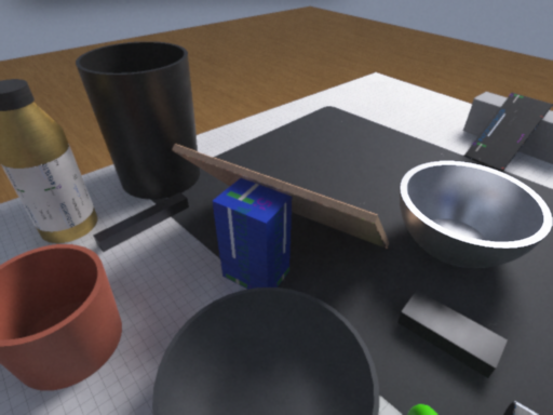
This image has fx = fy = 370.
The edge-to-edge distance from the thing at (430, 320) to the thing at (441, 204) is 3.6 cm.
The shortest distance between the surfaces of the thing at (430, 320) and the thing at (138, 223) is 22.6 cm.
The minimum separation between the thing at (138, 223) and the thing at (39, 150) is 2.1 cm.
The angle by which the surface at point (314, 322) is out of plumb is 38°.
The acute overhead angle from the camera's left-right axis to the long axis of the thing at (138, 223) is 45°.
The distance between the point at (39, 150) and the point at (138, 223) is 9.9 cm.
